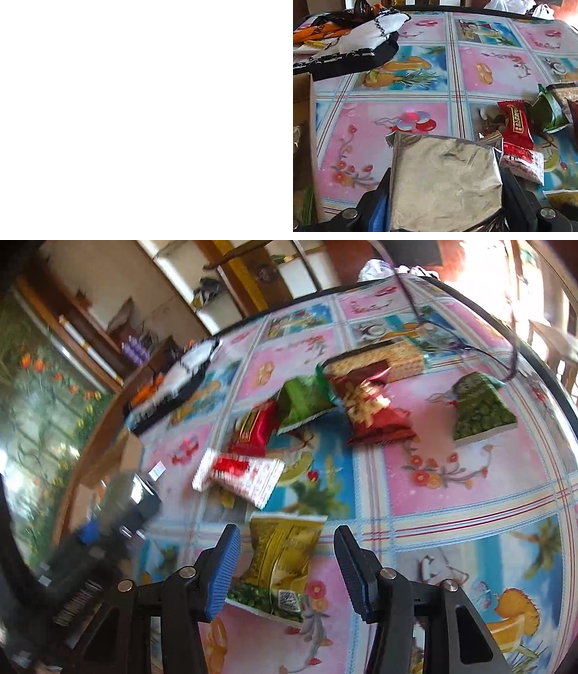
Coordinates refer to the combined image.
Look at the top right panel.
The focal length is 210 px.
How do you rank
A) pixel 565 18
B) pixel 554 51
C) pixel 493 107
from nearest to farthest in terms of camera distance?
pixel 493 107 < pixel 554 51 < pixel 565 18

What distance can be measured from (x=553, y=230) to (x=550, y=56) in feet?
1.252

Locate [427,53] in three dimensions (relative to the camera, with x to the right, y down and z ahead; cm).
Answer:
(-1.3, -10.2, 33.2)

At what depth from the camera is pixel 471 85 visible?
0.273m

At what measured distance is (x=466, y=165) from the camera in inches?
4.08

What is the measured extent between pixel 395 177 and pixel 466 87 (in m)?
0.193

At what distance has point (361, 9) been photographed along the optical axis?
350 millimetres

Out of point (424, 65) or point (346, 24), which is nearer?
point (424, 65)

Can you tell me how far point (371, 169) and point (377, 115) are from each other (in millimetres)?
68

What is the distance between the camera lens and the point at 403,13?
361 millimetres

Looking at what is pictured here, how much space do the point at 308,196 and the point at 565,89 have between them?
1.048 ft

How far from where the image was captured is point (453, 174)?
3.92 inches

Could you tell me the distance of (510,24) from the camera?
0.449 metres

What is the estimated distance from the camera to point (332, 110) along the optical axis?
236 millimetres

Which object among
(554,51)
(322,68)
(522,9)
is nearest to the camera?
(322,68)

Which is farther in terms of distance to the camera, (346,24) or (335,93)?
(346,24)

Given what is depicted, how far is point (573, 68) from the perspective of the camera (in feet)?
1.071

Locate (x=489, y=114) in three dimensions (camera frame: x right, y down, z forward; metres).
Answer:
(0.062, -0.002, 0.236)

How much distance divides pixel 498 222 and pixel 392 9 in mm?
418

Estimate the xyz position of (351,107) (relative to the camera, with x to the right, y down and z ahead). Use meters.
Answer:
(-0.103, -0.010, 0.241)

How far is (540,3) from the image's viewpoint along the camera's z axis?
138.7 centimetres

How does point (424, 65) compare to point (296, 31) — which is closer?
point (424, 65)
